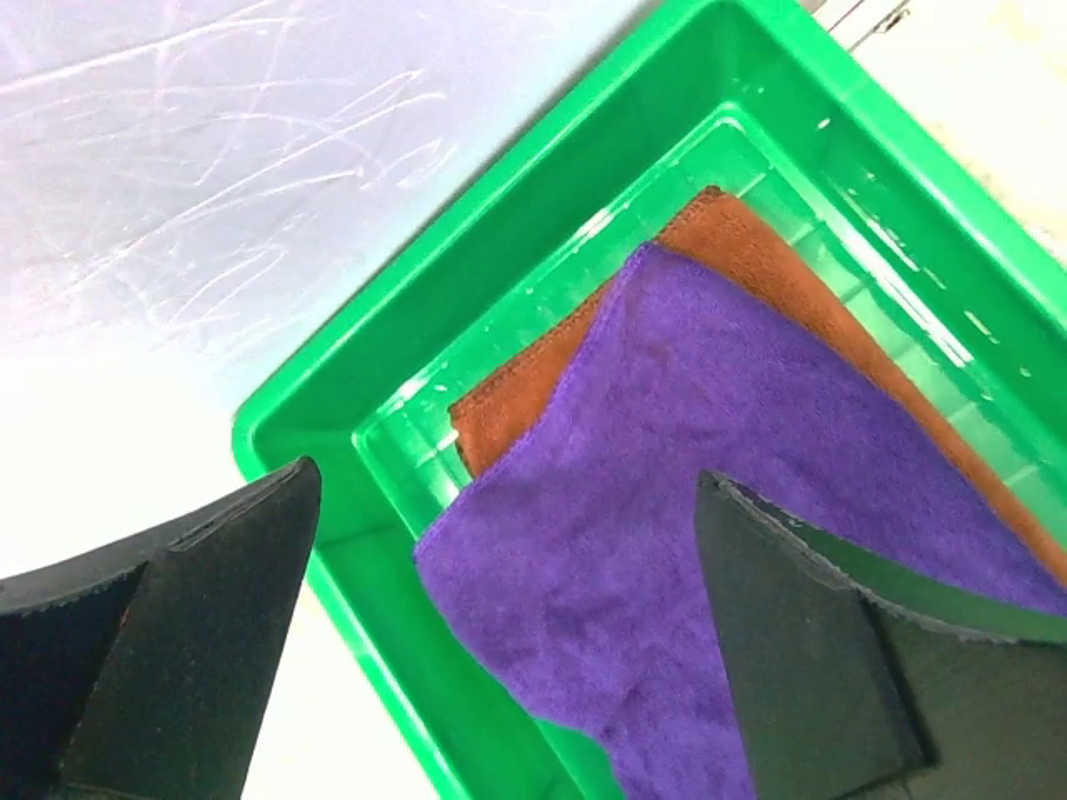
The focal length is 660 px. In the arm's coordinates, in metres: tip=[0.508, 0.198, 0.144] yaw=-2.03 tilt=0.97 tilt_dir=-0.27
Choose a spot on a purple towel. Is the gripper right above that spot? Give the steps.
Purple towel: pixel (717, 450)
Where the gripper would land: (584, 468)
Offset right in the image ≈ 0.047 m
Offset up in the image ≈ 0.007 m
Image right, in the arm's axes = (cos(yaw), sin(yaw)) = (cos(-2.03), sin(-2.03)) = (-0.443, -0.896)
Image up, in the arm's axes = (-sin(yaw), cos(yaw)) = (0.896, -0.443)
Move = offset right · image right + offset up · image up = 0.047 · (-0.443, -0.896) + 0.007 · (0.896, -0.443) = (-0.015, -0.045) m
New position = tip + move = (0.508, 0.198) + (-0.015, -0.045) = (0.493, 0.153) m
Distance to move = √((-0.015)² + (-0.045)²) = 0.047 m
Lined up (within 0.02 m)? 0.047 ≥ 0.02, so no
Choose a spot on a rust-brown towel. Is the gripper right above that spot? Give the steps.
Rust-brown towel: pixel (509, 400)
Where the gripper would land: (584, 468)
Offset right in the image ≈ -0.032 m
Offset up in the image ≈ 0.027 m
Image right, in the arm's axes = (cos(yaw), sin(yaw)) = (cos(-2.03), sin(-2.03)) = (-0.443, -0.896)
Image up, in the arm's axes = (-sin(yaw), cos(yaw)) = (0.896, -0.443)
Move = offset right · image right + offset up · image up = -0.032 · (-0.443, -0.896) + 0.027 · (0.896, -0.443) = (0.038, 0.017) m
New position = tip + move = (0.508, 0.198) + (0.038, 0.017) = (0.546, 0.215) m
Distance to move = √(0.038² + 0.017²) = 0.042 m
Lined up (within 0.02 m)? 0.042 ≥ 0.02, so no
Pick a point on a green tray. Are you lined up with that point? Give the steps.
Green tray: pixel (332, 400)
Where the gripper would land: (584, 468)
Offset right in the image ≈ -0.105 m
Offset up in the image ≈ 0.026 m
Image right, in the arm's axes = (cos(yaw), sin(yaw)) = (cos(-2.03), sin(-2.03)) = (-0.443, -0.896)
Image up, in the arm's axes = (-sin(yaw), cos(yaw)) = (0.896, -0.443)
Move = offset right · image right + offset up · image up = -0.105 · (-0.443, -0.896) + 0.026 · (0.896, -0.443) = (0.070, 0.083) m
New position = tip + move = (0.508, 0.198) + (0.070, 0.083) = (0.578, 0.281) m
Distance to move = √(0.070² + 0.083²) = 0.109 m
Lined up (within 0.02 m)? 0.109 ≥ 0.02, so no
